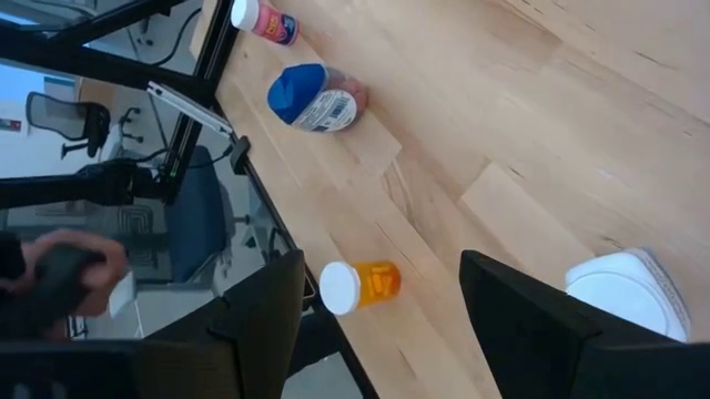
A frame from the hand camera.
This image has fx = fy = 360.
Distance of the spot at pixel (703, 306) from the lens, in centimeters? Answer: 19.7
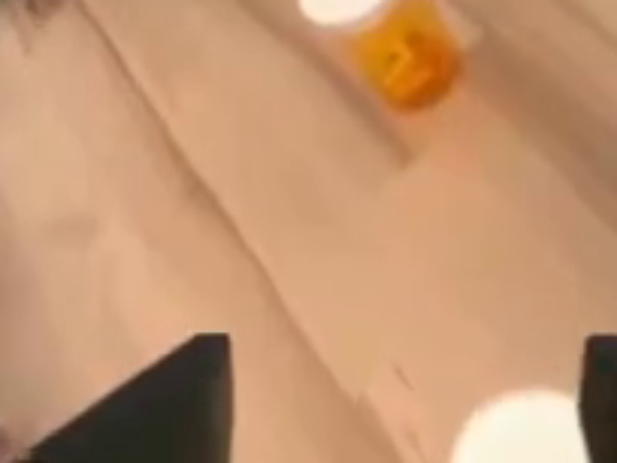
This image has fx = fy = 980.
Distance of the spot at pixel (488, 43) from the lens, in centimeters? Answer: 41.0
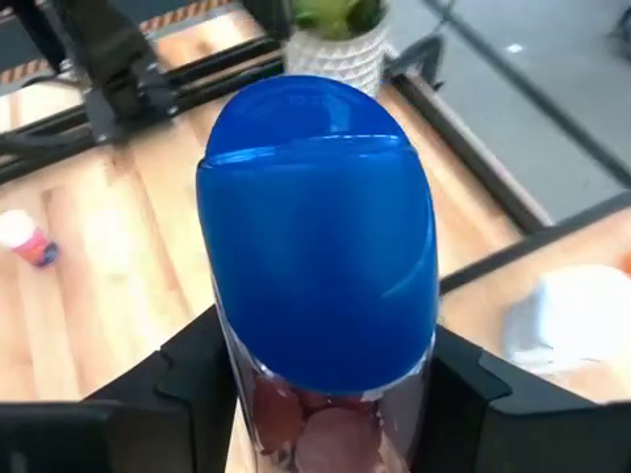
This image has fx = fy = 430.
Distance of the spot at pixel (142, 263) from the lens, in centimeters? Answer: 50.5
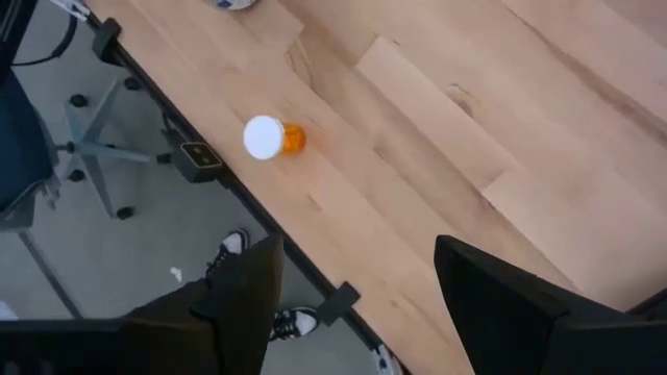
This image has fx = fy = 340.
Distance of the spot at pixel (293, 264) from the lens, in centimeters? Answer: 43.1
